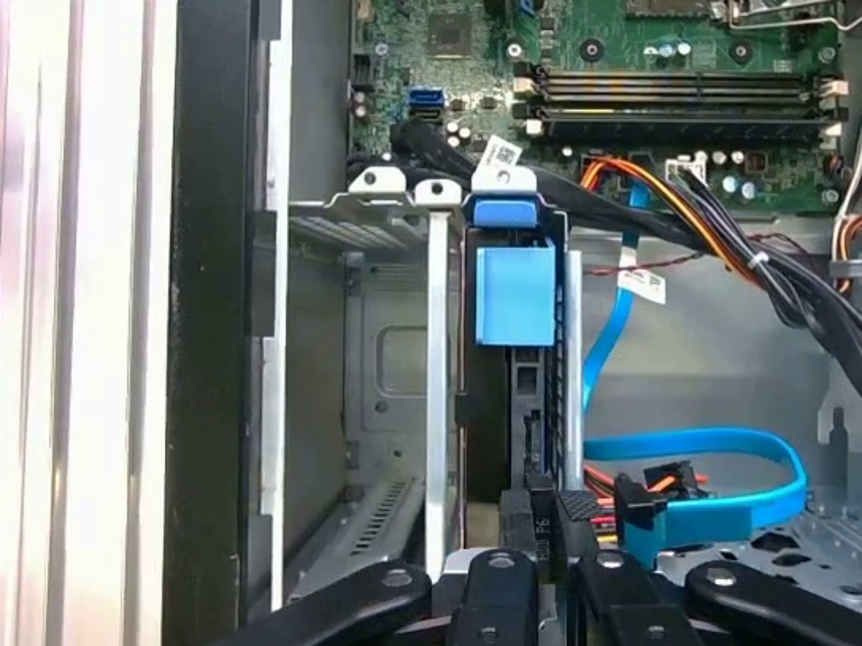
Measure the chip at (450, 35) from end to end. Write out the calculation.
Actual size: about 2.2 cm
Opposite edges: (450, 15), (450, 57)
Size in pixels = 57 - 15 = 42 px
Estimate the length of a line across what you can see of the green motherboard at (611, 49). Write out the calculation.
Actual size: about 24.0 cm
Opposite edges: (357, 47), (838, 52)
Size in pixels = sqrt((838 - 357)^2 + (52 - 47)^2) = 481 px
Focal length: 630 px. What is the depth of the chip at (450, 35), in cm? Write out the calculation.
Depth = focal length * actual size / size in pixels = 630 * 2.2 / 42 = 33.0 cm
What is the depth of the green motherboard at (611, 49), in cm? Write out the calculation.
Depth = focal length * actual size / size in pixels = 630 * 24.0 / 481 = 31.4 cm
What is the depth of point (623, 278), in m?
0.26
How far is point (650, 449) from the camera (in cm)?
20.6
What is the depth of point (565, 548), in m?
0.13
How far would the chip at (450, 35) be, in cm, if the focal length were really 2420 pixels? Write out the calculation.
Depth = focal length * actual size / size in pixels = 2420 * 2.2 / 42 = 126.8 cm
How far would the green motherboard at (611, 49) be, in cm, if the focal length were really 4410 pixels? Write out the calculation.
Depth = focal length * actual size / size in pixels = 4410 * 24.0 / 481 = 220.0 cm
